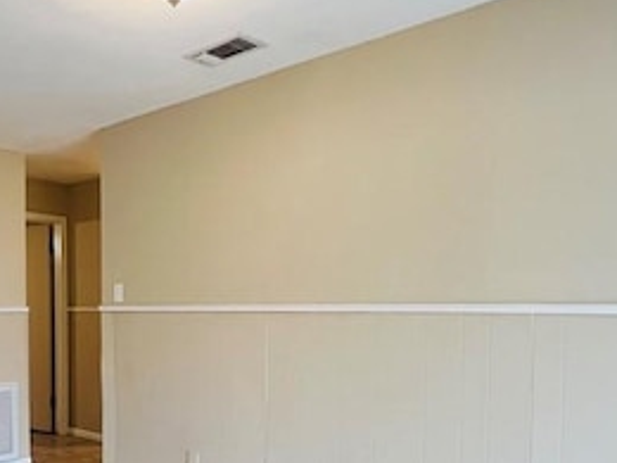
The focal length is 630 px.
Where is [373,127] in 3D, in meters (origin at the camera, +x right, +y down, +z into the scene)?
(0.25, -0.45, 3.07)

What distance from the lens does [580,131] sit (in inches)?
103

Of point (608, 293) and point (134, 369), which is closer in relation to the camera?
point (608, 293)

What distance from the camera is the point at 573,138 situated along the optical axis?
103 inches

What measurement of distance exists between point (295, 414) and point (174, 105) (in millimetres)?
1954

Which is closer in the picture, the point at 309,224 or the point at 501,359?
the point at 501,359

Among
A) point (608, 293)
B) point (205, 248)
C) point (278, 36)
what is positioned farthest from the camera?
point (205, 248)

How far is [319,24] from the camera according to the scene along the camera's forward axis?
2.92 meters

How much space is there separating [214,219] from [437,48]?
4.56 feet

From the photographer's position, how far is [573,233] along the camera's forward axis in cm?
258

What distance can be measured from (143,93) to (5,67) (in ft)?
2.57

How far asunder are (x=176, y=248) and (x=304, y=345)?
1071 mm

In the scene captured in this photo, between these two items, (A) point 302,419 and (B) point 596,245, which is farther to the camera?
(A) point 302,419

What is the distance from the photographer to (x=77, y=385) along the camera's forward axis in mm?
5653

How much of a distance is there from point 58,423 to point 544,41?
514 cm

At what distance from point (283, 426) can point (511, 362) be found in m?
1.15

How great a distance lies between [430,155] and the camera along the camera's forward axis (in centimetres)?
291

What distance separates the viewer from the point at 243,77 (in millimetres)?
3459

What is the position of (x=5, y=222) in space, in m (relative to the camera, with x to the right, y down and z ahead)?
(-2.29, -0.08, 4.42)

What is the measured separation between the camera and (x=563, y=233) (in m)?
2.60

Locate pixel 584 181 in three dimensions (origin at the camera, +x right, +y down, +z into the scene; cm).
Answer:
(96, -15, 258)

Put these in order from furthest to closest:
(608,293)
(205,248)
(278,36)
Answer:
(205,248) > (278,36) > (608,293)

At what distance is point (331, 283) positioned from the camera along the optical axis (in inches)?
122
